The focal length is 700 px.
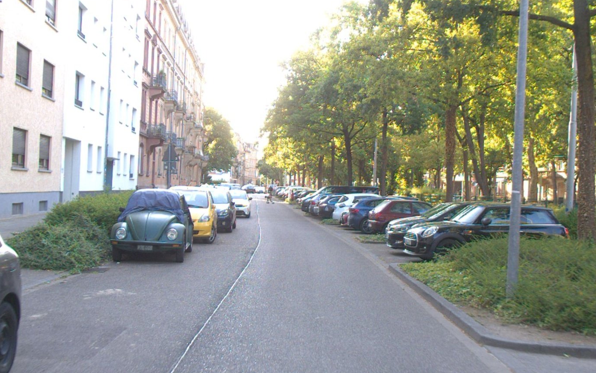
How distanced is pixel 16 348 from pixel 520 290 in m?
6.19

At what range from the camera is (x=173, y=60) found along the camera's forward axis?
66846mm

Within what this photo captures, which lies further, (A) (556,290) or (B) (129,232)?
(B) (129,232)

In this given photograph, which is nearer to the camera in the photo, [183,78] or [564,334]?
[564,334]

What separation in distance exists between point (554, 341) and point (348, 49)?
17.5 m

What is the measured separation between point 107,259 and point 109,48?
2525cm

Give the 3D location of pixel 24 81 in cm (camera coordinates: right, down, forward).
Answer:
(-969, -355, 2479)

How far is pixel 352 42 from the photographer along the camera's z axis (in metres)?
23.9

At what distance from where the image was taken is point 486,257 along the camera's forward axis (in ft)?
38.2

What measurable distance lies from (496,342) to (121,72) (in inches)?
1469

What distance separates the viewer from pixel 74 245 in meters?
13.7

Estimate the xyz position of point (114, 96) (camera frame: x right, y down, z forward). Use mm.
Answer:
(-10593, -4918, 40375)

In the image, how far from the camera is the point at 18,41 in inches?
926

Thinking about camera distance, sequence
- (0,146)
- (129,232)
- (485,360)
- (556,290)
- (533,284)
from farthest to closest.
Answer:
(0,146) > (129,232) > (533,284) > (556,290) > (485,360)

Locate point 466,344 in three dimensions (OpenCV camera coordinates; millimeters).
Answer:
(1738, 1552, 7243)

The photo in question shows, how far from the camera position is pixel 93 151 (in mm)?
35226

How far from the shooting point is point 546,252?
11.4 meters

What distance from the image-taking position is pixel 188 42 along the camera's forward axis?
75.1 meters

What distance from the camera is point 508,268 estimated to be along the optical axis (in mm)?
10531

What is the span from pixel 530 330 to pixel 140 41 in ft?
142

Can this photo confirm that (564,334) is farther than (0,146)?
No

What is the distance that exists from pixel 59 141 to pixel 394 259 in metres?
17.7

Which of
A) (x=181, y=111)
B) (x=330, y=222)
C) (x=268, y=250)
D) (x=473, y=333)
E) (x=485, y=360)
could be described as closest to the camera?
(x=485, y=360)
